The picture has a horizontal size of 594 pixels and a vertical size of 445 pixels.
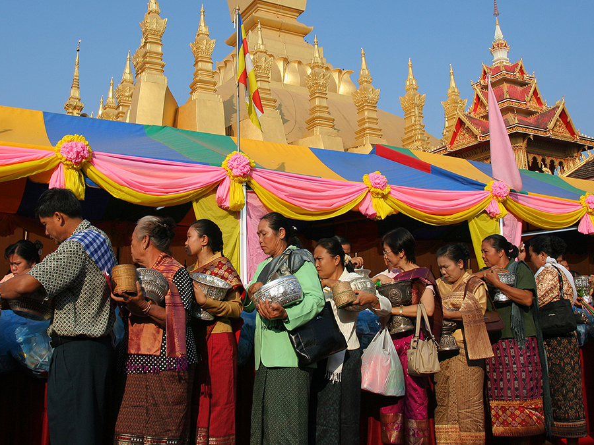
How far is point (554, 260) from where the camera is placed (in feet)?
14.3

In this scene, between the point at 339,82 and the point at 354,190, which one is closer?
the point at 354,190

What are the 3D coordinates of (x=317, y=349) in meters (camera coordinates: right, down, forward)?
(0.09, 0.59, 2.59)

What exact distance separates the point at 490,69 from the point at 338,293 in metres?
18.7

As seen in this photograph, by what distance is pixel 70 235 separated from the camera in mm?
2470

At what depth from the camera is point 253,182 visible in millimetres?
5278

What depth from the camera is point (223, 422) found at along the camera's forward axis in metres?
2.91

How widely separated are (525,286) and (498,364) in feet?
1.76

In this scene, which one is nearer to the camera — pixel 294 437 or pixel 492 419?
pixel 294 437

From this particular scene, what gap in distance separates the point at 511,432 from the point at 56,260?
9.41 ft

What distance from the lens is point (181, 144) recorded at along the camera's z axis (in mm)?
5749

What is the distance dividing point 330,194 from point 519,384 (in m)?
2.71

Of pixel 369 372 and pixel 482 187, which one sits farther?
pixel 482 187

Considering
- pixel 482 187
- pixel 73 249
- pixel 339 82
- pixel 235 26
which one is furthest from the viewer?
pixel 339 82

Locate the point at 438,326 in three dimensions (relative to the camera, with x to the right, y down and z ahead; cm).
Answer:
(85, 63, 339)

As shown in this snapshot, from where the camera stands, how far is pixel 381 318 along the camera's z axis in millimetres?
3319

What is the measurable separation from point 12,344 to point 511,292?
297 cm

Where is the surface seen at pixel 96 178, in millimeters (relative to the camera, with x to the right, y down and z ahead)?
(-1715, -378, 4639)

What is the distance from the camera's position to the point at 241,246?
5.26m

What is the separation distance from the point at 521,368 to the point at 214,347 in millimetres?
1994

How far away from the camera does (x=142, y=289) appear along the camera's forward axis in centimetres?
234

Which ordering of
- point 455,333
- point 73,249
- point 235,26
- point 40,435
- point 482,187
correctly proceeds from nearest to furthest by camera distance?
point 73,249 → point 40,435 → point 455,333 → point 235,26 → point 482,187

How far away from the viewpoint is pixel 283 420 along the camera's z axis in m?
2.58
